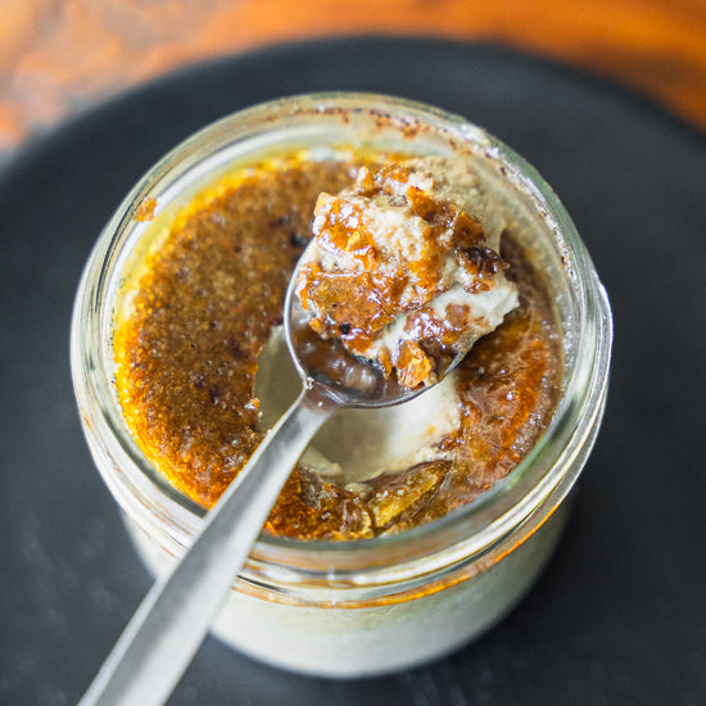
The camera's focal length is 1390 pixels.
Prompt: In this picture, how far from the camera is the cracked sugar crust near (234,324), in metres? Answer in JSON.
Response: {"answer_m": 0.223}

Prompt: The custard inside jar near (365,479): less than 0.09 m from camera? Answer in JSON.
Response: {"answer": false}

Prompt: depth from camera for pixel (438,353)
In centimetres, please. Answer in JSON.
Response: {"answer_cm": 20.8}

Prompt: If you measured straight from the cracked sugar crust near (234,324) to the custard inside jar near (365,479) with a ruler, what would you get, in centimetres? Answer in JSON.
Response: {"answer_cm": 3.3}

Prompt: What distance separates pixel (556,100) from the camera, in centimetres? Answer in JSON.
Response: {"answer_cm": 28.7}

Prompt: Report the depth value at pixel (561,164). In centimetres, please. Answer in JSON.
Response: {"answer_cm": 28.2}

